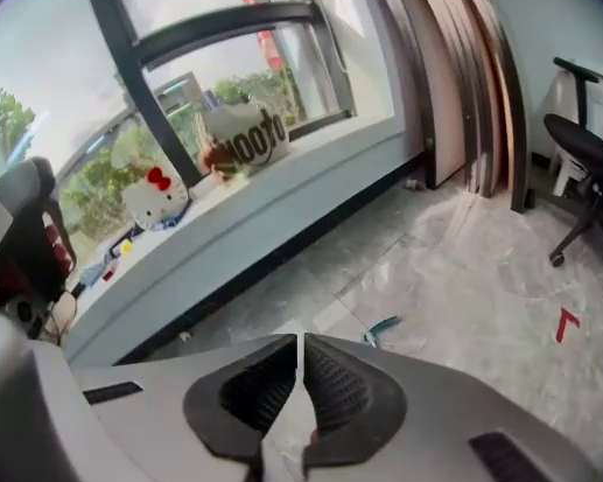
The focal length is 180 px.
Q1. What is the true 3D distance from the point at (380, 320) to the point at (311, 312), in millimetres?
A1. Roughly 222 millimetres

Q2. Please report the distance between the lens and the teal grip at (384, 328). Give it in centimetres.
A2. Roughly 45.9 centimetres

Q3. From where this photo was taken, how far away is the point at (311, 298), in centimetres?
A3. Roughly 60.6 centimetres

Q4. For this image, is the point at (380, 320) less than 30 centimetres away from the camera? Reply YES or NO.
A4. NO

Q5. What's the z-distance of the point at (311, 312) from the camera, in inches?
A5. Roughly 22.4 inches

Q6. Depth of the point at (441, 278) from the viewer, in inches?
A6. Roughly 19.8 inches

